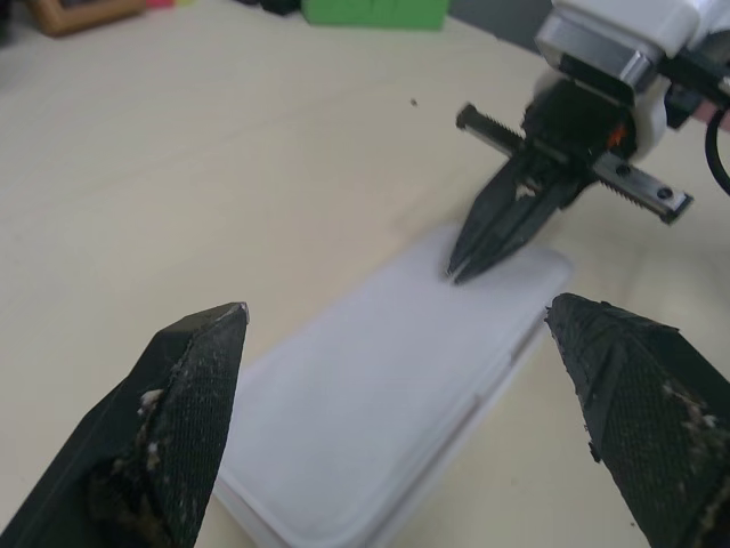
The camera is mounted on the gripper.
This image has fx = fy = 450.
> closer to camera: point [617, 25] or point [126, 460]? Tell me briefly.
Point [126, 460] is closest.
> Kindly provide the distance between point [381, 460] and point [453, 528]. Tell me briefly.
It comes to 3.8 cm.
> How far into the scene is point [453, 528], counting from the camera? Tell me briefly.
Point [453, 528] sits about 18.0 cm away.
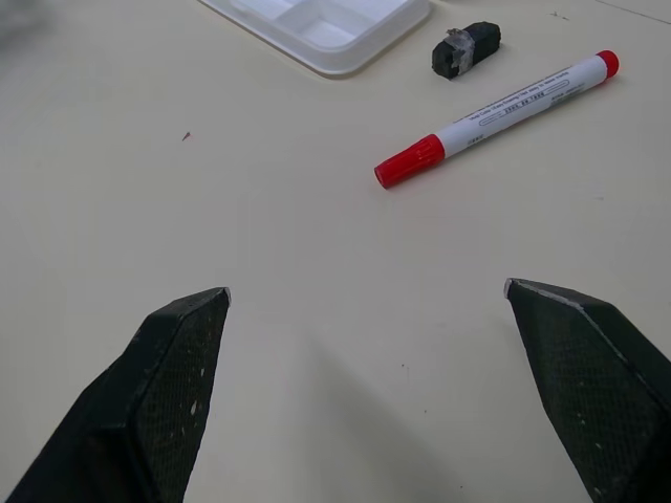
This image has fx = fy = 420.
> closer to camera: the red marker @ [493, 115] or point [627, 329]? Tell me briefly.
Point [627, 329] is closest.
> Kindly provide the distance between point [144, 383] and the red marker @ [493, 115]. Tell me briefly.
It comes to 19.7 cm.
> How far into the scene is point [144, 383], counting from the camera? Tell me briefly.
Point [144, 383] sits about 6.0 cm away.
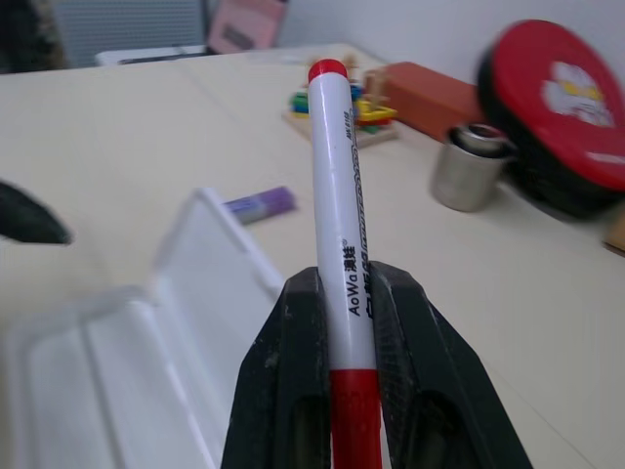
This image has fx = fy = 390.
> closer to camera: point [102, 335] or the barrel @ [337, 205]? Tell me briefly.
The barrel @ [337, 205] is closest.
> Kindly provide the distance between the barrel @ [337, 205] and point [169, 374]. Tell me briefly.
It comes to 19.4 cm.
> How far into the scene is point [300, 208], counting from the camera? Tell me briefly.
Point [300, 208] sits about 39.5 cm away.
